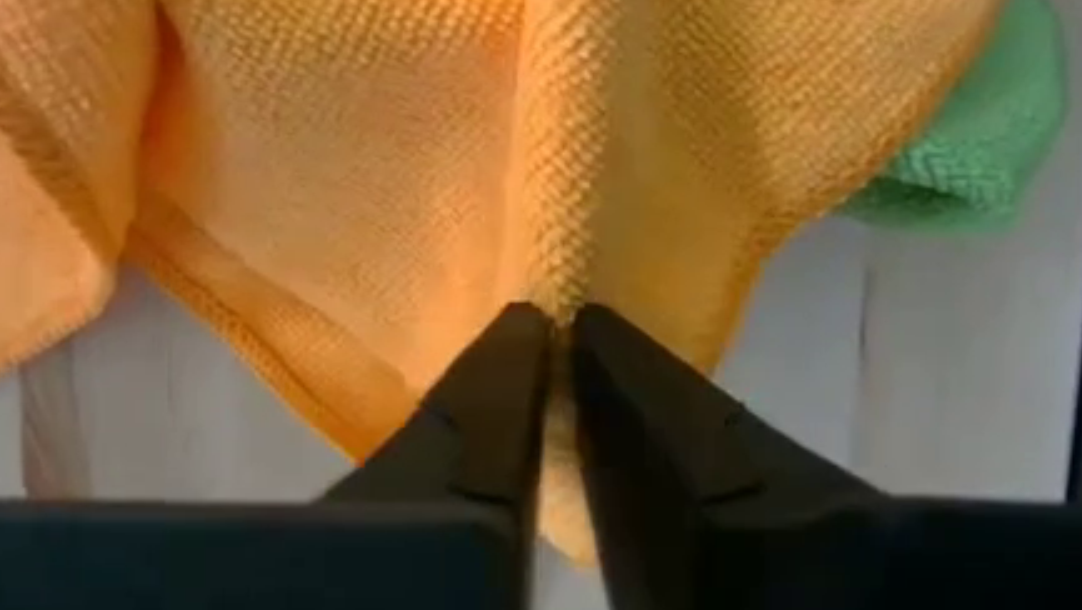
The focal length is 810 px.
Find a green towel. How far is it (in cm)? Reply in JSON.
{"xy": [985, 123], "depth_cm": 12.6}
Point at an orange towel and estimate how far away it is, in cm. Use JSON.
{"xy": [545, 258], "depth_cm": 10.4}
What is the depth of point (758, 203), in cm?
11.8
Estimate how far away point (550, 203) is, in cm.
10.4
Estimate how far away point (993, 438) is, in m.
0.179
